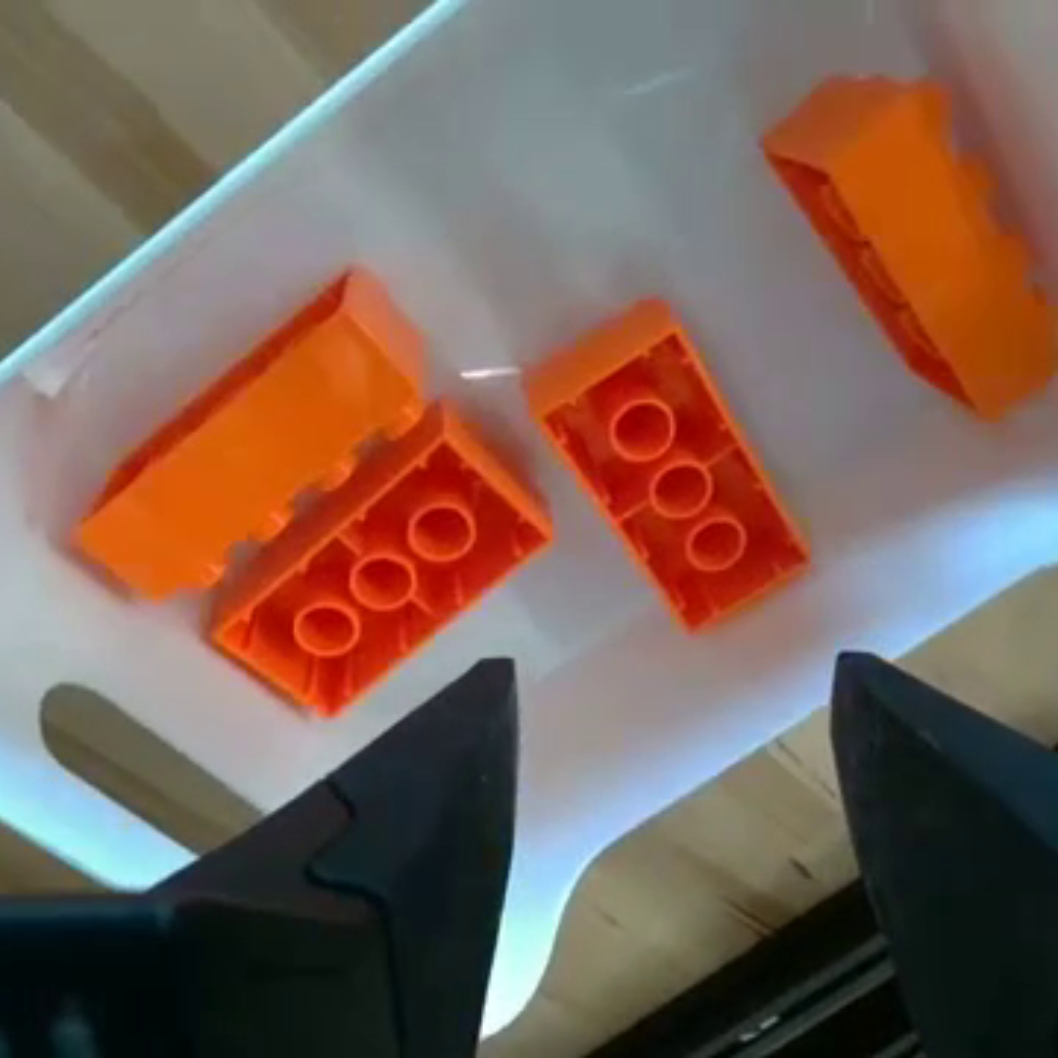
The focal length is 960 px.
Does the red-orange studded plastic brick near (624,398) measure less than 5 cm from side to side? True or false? True.
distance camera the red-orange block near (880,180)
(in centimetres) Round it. It's 16 cm away.
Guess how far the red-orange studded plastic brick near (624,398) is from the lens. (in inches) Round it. Its depth is about 7 in.
